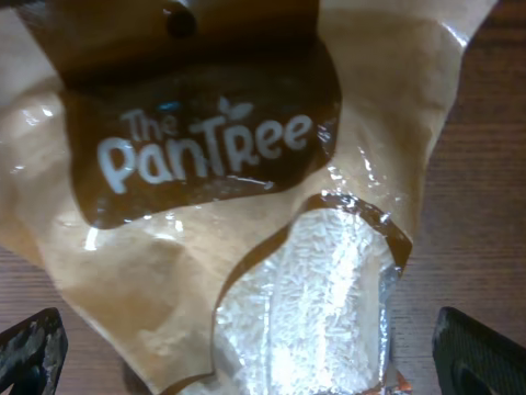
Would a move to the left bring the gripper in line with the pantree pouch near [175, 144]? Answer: Yes
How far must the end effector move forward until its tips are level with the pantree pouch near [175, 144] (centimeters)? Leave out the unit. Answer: 1.2
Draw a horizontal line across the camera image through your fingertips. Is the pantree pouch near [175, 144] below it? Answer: No
